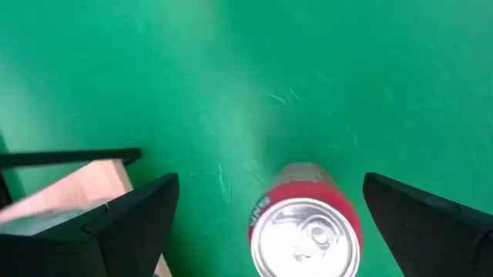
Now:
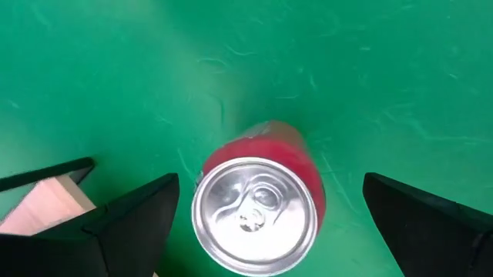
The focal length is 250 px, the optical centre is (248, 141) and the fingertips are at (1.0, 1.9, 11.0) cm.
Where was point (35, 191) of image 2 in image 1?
[89, 166]
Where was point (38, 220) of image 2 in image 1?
[84, 194]
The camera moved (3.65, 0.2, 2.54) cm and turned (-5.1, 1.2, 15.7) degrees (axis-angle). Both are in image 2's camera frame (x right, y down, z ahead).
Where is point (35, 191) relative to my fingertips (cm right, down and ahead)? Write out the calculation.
In image 1: (89, 166)
Lens distortion: small
With the camera's turn undone = (89, 166) rotated by (5.1, -1.2, -15.7) degrees = (93, 187)
Parallax in x = 93 - 35 = 58 px
Pixels from centre = 93 - 248 = -155 px
Depth = (focal length × move right - pixels from centre × move ahead) / parallax = (250 × 3.65 - (-155) × 2.54) / 58 = (912.5 - (-393.7)) / 58 = 1306.2 / 58 = 22.5 cm
Right of the camera ≈ -19.4 cm
Down from the camera ≈ 4.6 cm
Offset = (right, down, depth) - fingertips = (-19.4, 4.6, 22.5) - (1.0, 1.9, 11.0) = (-20.4, 2.7, 11.5) cm
Would the fingertips close on that exact spot? no
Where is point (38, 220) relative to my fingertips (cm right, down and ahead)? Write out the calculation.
In image 1: (84, 194)
Lens distortion: small
With the camera's turn undone = (84, 194) rotated by (5.1, -1.2, -15.7) degrees = (98, 214)
Parallax in x = 98 - 38 = 60 px
Pixels from centre = 98 - 248 = -150 px
Depth = (focal length × move right - pixels from centre × move ahead) / parallax = (250 × 3.65 - (-150) × 2.54) / 60 = (912.5 - (-381)) / 60 = 1293.5 / 60 = 21.6 cm
Right of the camera ≈ -18.5 cm
Down from the camera ≈ 6.9 cm
Offset = (right, down, depth) - fingertips = (-18.5, 6.9, 21.6) - (1.0, 1.9, 11.0) = (-19.5, 5.0, 10.6) cm
Would the fingertips close on that exact spot? no
